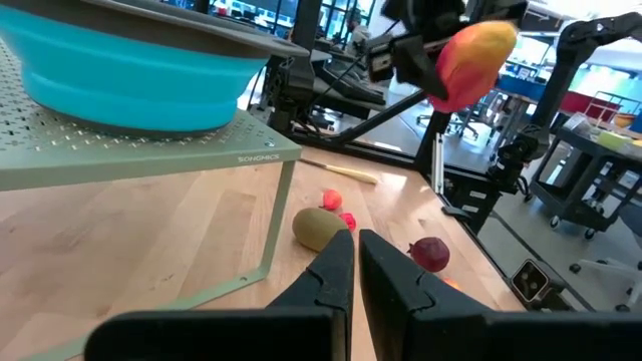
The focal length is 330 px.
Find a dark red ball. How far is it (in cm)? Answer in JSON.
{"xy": [428, 251], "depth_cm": 42.0}
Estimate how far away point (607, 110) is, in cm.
337.8
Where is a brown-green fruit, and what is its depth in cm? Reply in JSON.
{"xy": [317, 224], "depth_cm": 40.3}
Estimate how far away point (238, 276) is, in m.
0.340
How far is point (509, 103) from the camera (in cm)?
442.9
